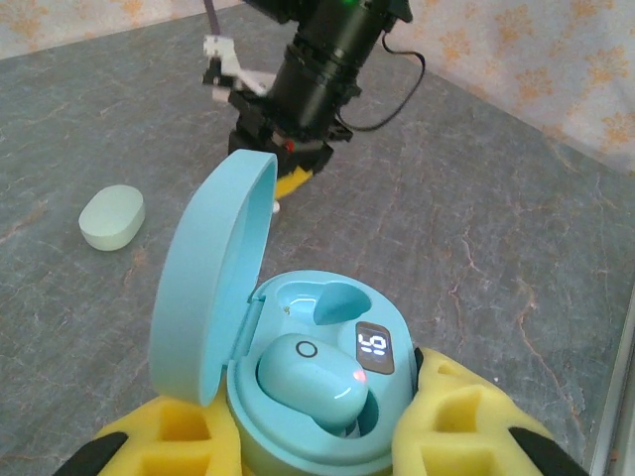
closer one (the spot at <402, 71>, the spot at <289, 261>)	The spot at <289, 261>
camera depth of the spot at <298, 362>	2.8 in
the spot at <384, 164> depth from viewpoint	18.3 in
